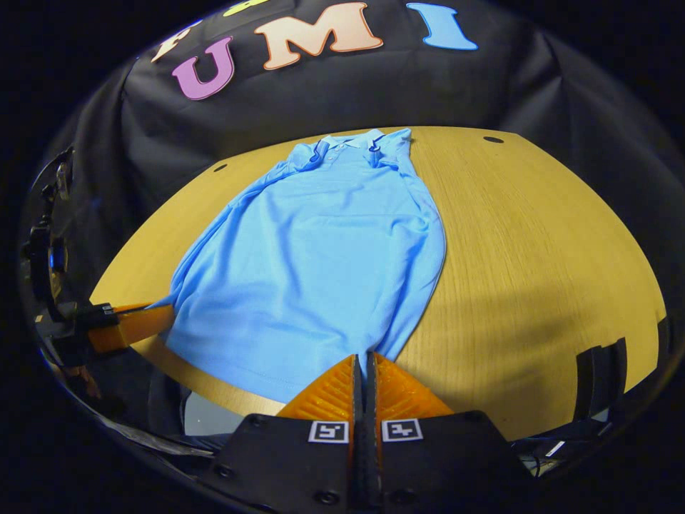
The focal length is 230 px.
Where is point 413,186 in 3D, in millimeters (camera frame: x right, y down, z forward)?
(93, -108, 282)

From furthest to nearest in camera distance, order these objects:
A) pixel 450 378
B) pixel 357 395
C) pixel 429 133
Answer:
pixel 429 133, pixel 450 378, pixel 357 395

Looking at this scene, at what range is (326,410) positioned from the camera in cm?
8.1

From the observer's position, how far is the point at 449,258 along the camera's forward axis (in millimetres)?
194

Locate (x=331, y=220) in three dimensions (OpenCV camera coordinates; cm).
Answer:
(-1.4, -4.9, 26.9)

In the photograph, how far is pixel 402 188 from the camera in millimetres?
290

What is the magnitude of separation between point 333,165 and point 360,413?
0.418 metres

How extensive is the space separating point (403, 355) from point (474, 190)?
25.7 centimetres

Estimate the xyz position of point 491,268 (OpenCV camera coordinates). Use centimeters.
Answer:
(13.2, 1.1, 17.3)

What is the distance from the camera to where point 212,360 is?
6.62 inches

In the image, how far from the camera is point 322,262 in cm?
22.7

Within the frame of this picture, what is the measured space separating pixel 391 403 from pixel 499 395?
0.299 feet

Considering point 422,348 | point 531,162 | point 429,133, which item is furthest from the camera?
point 429,133

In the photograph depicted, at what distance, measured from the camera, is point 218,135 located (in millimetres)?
594

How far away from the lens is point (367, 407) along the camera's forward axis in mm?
82

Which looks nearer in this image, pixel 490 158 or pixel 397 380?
pixel 397 380

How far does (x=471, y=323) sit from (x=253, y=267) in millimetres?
221

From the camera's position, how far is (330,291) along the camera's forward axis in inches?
7.85

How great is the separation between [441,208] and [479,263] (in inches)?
3.83

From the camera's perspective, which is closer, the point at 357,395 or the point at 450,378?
the point at 357,395

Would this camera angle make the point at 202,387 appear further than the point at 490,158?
No

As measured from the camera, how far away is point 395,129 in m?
0.552

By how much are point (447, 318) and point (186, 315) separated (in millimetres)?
264
